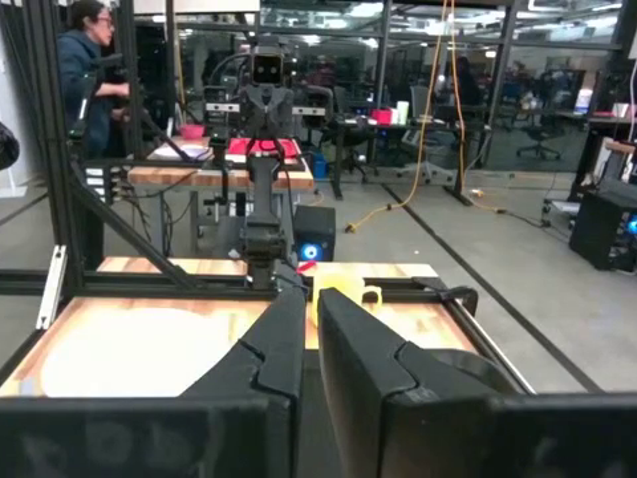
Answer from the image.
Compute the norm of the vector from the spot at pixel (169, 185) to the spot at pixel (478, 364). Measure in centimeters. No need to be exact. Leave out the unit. 140
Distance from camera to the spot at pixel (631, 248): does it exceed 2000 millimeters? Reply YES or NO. YES
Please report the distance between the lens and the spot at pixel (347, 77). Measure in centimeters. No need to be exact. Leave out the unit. 415
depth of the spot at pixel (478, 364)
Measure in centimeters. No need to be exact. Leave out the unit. 67
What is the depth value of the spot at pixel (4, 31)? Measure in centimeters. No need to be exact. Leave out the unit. 338
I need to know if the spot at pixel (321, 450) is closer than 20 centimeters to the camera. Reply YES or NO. NO
